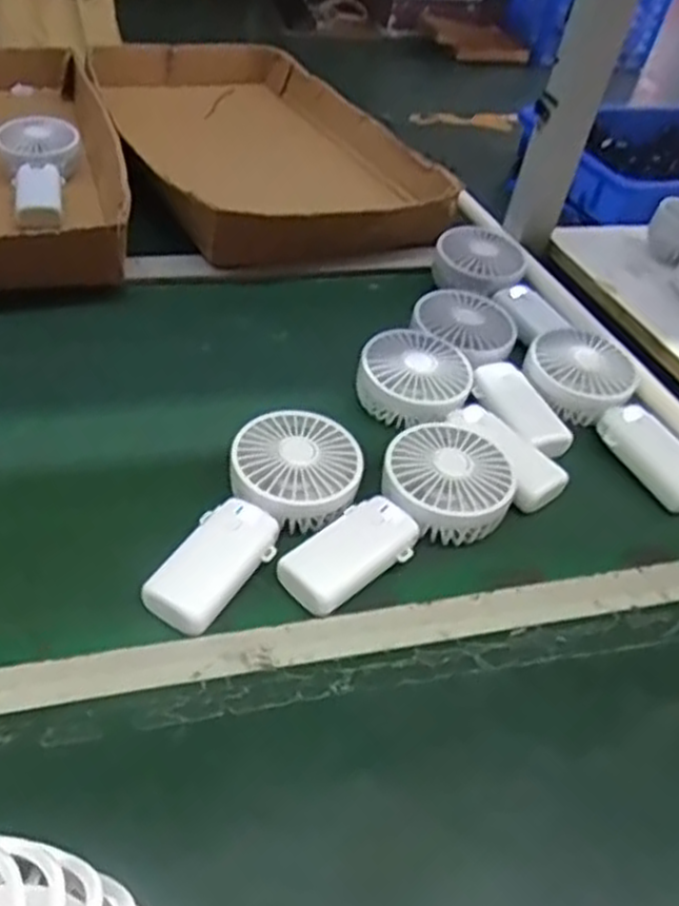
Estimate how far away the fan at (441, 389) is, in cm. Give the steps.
Endpoints: (361, 350), (568, 480)
Physical span ≈ 19.2 cm
Apparent span = sqrt((568 - 361)^2 + (480 - 350)^2) = 244 px
Focal length ≈ 810 px
Depth = focal length * physical span / apparent span = 810 * 19.2 / 244 = 63.7 cm
